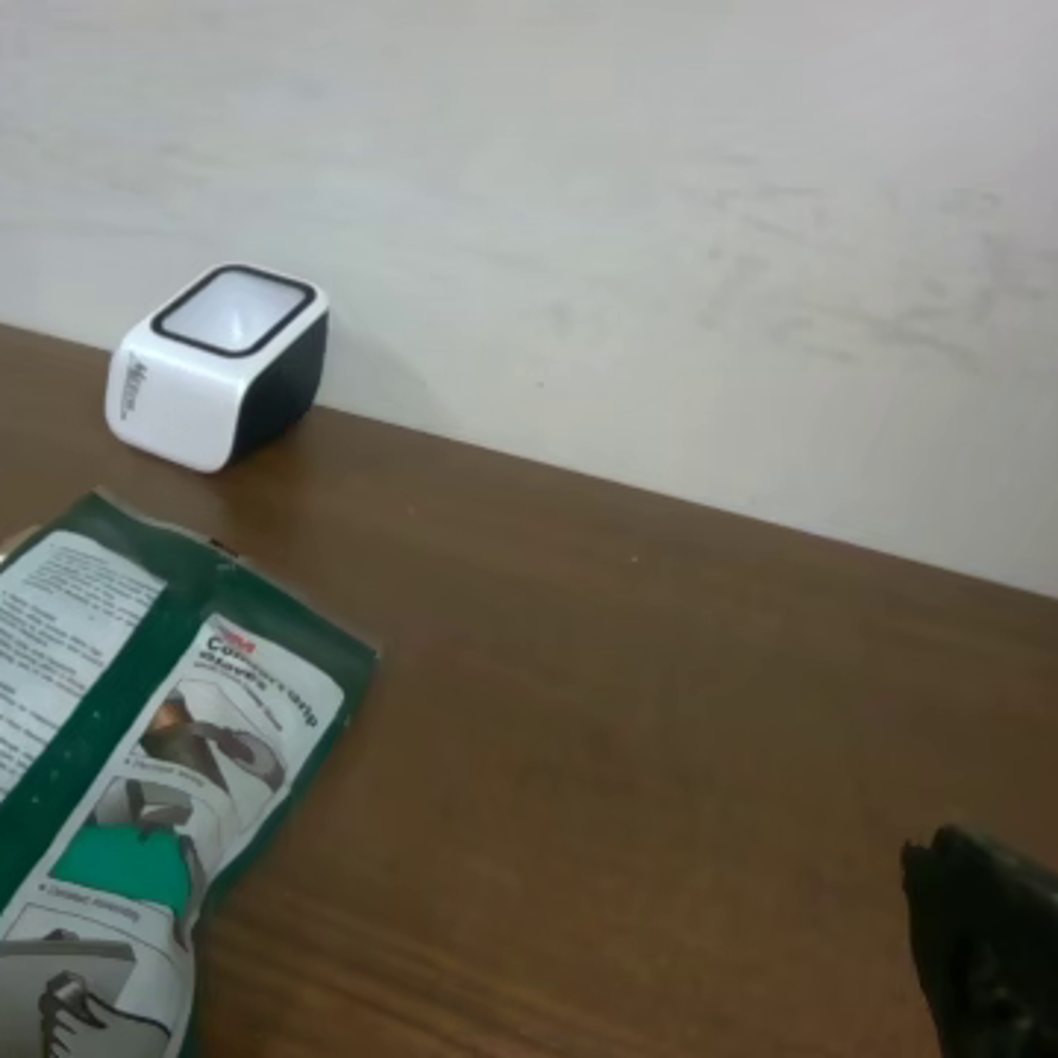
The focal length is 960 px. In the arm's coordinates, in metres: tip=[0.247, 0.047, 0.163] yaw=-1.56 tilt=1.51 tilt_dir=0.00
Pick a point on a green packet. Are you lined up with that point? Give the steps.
Green packet: at (121, 703)
Going straight down, the gripper lands: below the picture
Error right in the picture: about -0.078 m
Error up in the picture: about 0.180 m
Picture right, in the arm's axes = (cos(yaw), sin(yaw)) = (cos(-1.56), sin(-1.56)) = (0.011, -1.000)
Picture up, in the arm's axes = (-sin(yaw), cos(yaw)) = (1.000, 0.011)
Move = error right * picture right + error up * picture up = -0.078 * (0.011, -1.000) + 0.180 * (1.000, 0.011) = (0.179, 0.080) m
Goal = tip + move = (0.247, 0.047) + (0.179, 0.080) = (0.426, 0.127) m
Distance to move = sqrt(0.179^2 + 0.080^2) = 0.196 m
Lined up (within 0.02 m)? 0.196 >= 0.02, so no
